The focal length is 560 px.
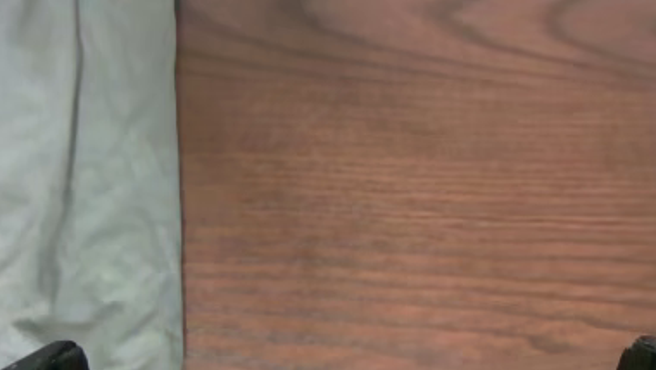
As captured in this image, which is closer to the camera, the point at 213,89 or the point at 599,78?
the point at 213,89

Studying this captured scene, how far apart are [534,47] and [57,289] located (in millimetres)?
363

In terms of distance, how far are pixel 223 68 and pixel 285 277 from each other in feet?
0.479

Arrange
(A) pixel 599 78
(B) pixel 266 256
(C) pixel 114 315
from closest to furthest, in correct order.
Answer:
(C) pixel 114 315 → (B) pixel 266 256 → (A) pixel 599 78

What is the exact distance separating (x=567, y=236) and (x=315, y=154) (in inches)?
7.40

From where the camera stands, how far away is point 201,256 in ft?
1.151

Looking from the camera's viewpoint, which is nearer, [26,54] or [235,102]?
[26,54]

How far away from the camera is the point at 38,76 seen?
12.73 inches

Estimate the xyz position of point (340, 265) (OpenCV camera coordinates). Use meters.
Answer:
(0.009, 0.051, 0.363)

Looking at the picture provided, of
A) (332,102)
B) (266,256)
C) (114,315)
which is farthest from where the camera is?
(332,102)

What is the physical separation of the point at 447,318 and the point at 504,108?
0.159 meters

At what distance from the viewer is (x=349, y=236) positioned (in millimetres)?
368

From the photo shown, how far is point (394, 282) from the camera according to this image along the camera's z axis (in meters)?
0.365

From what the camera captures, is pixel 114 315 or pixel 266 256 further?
pixel 266 256

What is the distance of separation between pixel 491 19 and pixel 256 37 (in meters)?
0.180

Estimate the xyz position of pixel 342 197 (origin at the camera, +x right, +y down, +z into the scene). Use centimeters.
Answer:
(1.0, 0.8, 37.3)

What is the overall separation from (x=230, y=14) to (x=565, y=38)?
25.8 cm

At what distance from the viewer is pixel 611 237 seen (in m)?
0.396

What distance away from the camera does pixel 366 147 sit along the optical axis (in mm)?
384

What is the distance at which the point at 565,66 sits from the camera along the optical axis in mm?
425

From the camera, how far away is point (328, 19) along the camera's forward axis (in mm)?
403

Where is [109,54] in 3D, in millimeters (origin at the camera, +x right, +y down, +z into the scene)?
(-132, -79, 345)

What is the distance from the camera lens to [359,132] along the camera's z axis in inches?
15.20
